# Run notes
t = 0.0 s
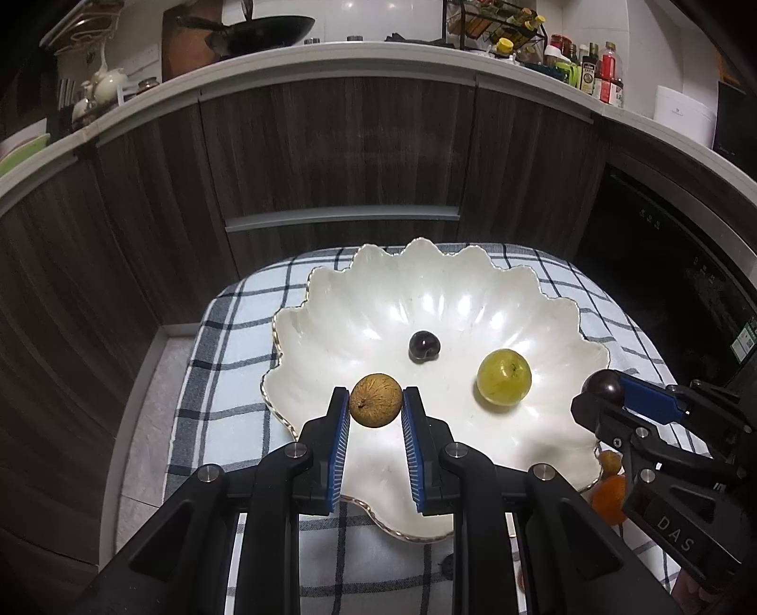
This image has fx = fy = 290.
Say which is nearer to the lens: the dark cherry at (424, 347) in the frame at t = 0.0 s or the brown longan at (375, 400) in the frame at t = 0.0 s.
the brown longan
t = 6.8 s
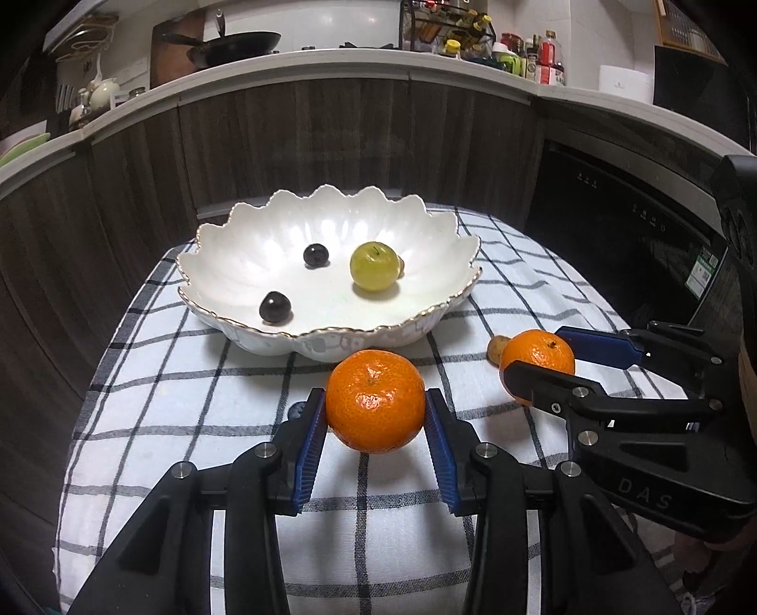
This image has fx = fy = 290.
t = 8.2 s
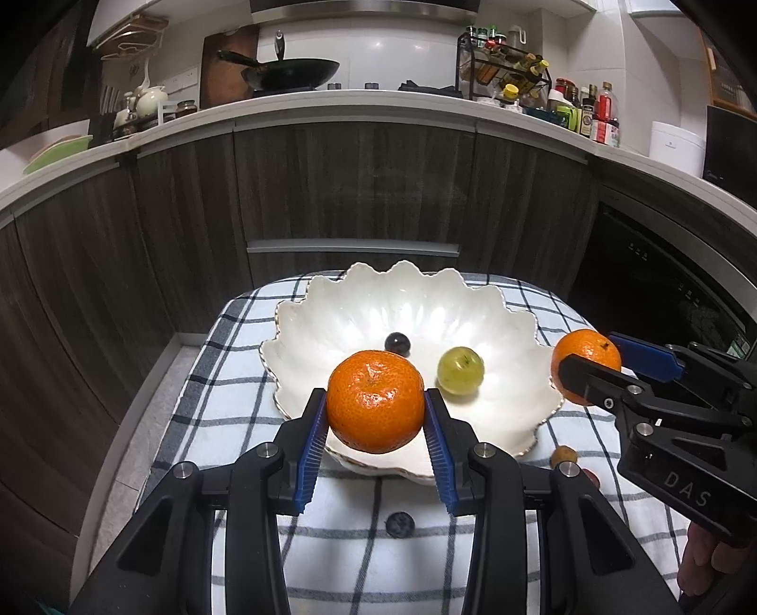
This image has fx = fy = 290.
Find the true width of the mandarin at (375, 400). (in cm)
about 3.9 centimeters
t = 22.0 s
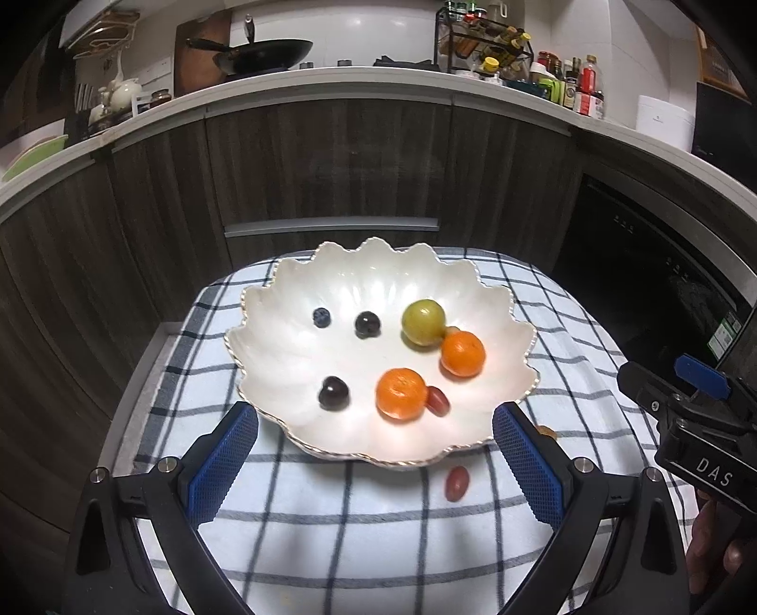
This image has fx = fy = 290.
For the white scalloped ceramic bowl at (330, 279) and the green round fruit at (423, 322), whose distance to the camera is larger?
the white scalloped ceramic bowl
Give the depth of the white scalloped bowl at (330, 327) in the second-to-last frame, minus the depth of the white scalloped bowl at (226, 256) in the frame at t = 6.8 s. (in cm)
4.9 centimeters
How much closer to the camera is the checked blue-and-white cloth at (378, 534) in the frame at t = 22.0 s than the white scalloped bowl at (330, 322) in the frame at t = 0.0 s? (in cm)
9.1 centimeters
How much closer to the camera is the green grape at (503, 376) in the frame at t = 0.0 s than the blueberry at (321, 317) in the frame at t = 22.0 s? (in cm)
11.6 centimeters
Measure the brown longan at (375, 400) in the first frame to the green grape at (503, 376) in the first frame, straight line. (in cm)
about 14.3 centimeters
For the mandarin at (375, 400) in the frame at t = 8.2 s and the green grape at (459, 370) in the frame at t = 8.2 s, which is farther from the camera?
the green grape
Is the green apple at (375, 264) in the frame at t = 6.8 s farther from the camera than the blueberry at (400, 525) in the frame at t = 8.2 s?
yes
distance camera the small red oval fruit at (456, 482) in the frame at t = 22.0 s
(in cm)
about 19.7 centimeters
